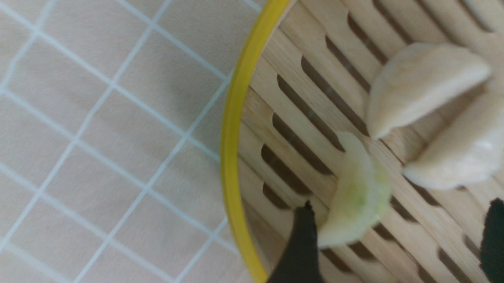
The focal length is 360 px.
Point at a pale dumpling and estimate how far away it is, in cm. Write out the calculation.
Position in the image: (433, 71)
Endpoints: (400, 51), (434, 109)
Span in the image = √((434 − 400)² + (109 − 51)²) = 67 px
True span ≈ 3.0 cm
Depth = focal length × true span ÷ span in the image = 360 × 3.0 ÷ 67 = 16.1 cm
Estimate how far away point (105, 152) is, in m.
0.21
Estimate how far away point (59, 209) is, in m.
0.21
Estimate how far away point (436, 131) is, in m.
0.17
